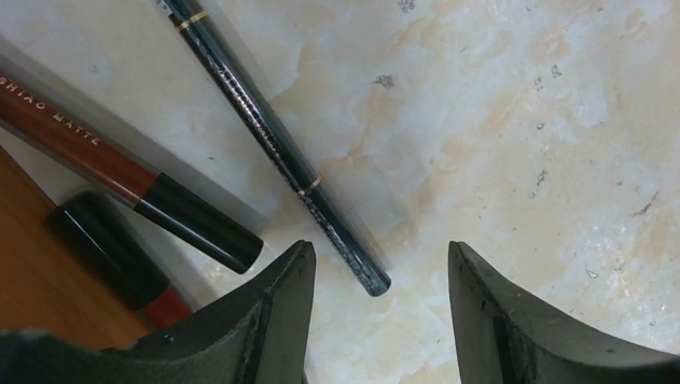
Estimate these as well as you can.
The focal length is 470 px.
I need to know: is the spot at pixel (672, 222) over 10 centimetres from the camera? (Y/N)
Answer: Y.
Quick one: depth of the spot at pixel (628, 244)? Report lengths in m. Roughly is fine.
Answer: Approx. 0.18 metres.
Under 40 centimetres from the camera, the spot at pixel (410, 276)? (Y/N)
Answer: Y.
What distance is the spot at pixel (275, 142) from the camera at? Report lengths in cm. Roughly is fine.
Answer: Approx. 14 centimetres.
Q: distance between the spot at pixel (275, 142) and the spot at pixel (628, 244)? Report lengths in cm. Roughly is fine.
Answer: Approx. 15 centimetres.
